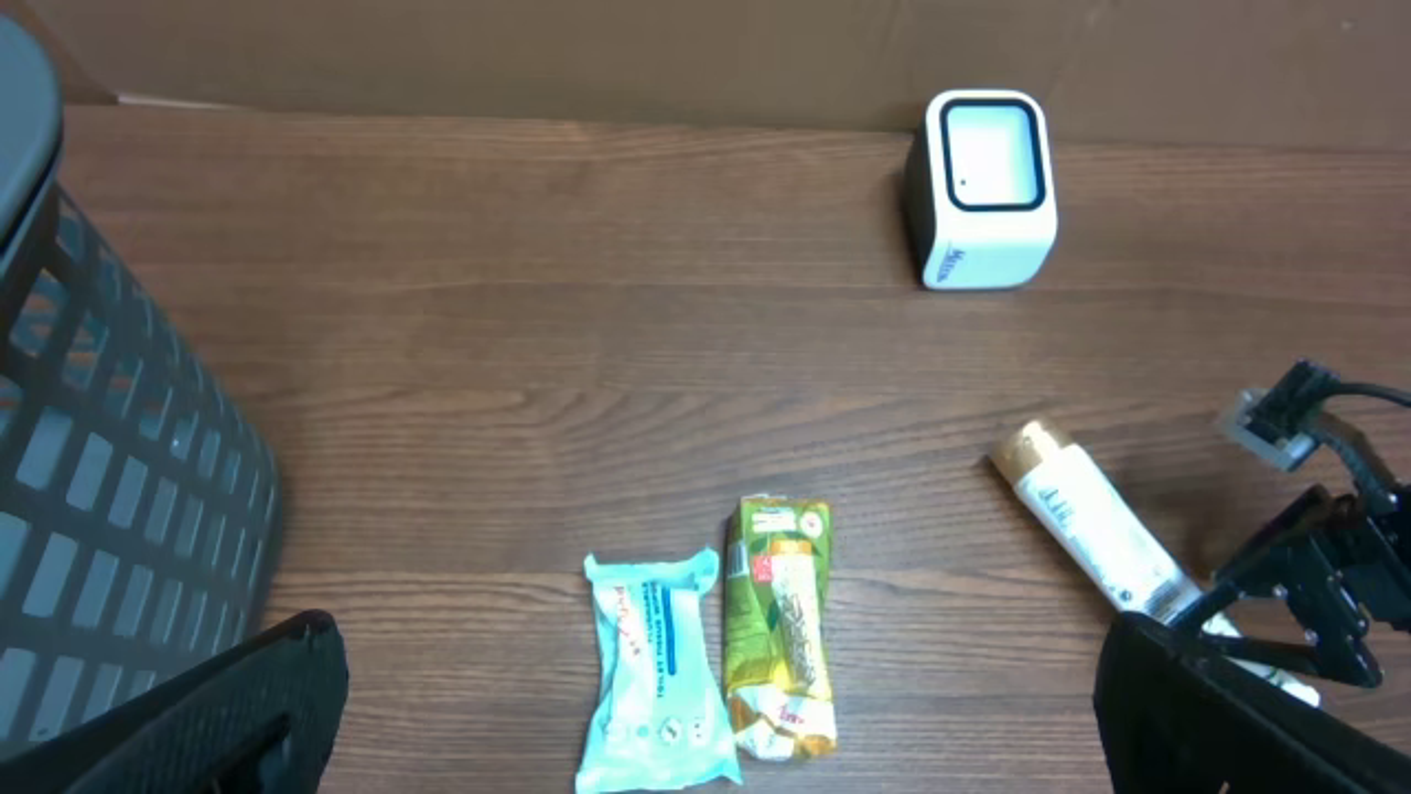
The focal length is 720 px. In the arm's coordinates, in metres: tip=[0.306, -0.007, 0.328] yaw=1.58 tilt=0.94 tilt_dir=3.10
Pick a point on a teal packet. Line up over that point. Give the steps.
Teal packet: at (658, 748)
Going straight down, the gripper lands at: (658, 740)
Error right in the image ≈ 0.000 m
Error up in the image ≈ -0.004 m
Image right, in the arm's axes = (cos(yaw), sin(yaw)) = (cos(1.58), sin(1.58)) = (-0.009, 1.000)
Image up, in the arm's axes = (-sin(yaw), cos(yaw)) = (-1.000, -0.009)
Move = error right × image right + error up × image up = 0.000 × (-0.009, 1.000) + (-0.004) × (-1.000, -0.009) = (0.004, 0.000) m
New position = tip + move = (0.306, -0.007) + (0.004, 0.000) = (0.310, -0.007) m
Distance to move = √(0.004² + 0.000²) = 0.004 m
Already lined up (within 0.02 m)? 0.004 < 0.02, so yes
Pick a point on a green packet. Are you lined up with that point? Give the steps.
Green packet: at (781, 528)
Going straight down, the gripper lands at: (658, 740)
Error right in the image ≈ 0.064 m
Error up in the image ≈ 0.107 m
Image right, in the arm's axes = (cos(yaw), sin(yaw)) = (cos(1.58), sin(1.58)) = (-0.009, 1.000)
Image up, in the arm's axes = (-sin(yaw), cos(yaw)) = (-1.000, -0.009)
Move = error right × image right + error up × image up = 0.064 × (-0.009, 1.000) + 0.107 × (-1.000, -0.009) = (-0.108, 0.063) m
New position = tip + move = (0.306, -0.007) + (-0.108, 0.063) = (0.198, 0.056) m
Distance to move = √((-0.108)² + 0.063²) = 0.125 m
Lined up (within 0.02 m)? 0.125 ≥ 0.02, so no
